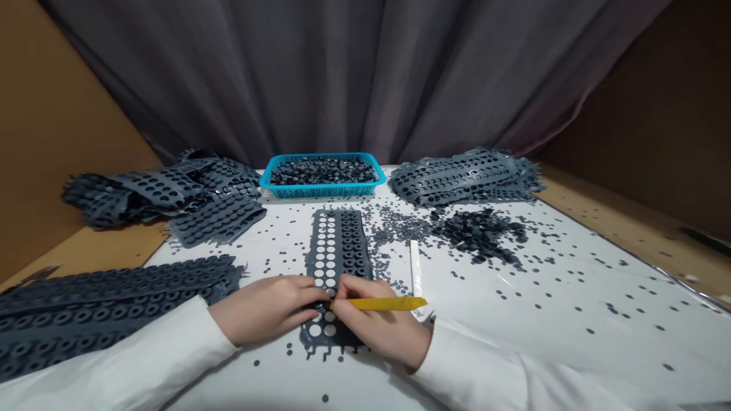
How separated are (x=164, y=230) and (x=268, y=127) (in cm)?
39.3

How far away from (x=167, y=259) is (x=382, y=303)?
351 millimetres

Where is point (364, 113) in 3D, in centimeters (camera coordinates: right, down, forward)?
(-0.5, -28.9, 45.5)

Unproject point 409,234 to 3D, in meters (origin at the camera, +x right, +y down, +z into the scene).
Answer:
(0.079, 0.070, 0.388)

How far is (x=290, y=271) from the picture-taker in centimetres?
29.6

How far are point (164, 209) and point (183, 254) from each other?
0.426 feet

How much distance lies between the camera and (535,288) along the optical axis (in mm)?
330

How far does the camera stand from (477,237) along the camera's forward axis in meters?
0.38

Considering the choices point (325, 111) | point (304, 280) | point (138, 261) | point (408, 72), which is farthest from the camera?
point (325, 111)

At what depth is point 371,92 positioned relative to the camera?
411 millimetres

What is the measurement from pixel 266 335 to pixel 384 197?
1.243 feet

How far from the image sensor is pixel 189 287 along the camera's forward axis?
0.22 m

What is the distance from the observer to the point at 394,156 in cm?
61.5

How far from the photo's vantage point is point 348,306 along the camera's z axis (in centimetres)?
21.1

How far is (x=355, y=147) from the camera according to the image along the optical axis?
1.793 feet

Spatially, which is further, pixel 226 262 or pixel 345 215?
pixel 345 215

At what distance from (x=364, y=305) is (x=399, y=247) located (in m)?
0.16

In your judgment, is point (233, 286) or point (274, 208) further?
point (274, 208)

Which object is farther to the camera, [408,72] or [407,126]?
[407,126]

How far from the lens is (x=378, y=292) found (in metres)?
0.22

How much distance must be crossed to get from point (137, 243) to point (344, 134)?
1.760 ft

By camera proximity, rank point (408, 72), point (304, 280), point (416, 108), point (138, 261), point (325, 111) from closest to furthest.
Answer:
point (304, 280), point (138, 261), point (408, 72), point (325, 111), point (416, 108)

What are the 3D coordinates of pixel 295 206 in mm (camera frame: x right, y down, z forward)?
(-158, 4, 421)
